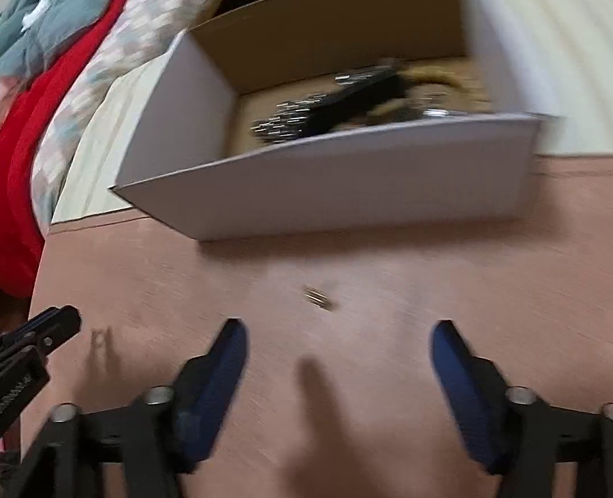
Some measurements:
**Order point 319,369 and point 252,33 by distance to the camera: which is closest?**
point 319,369

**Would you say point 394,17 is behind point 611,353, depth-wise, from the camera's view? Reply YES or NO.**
YES

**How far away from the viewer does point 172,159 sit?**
around 182mm

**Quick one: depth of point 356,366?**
around 146mm

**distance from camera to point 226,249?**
around 196mm

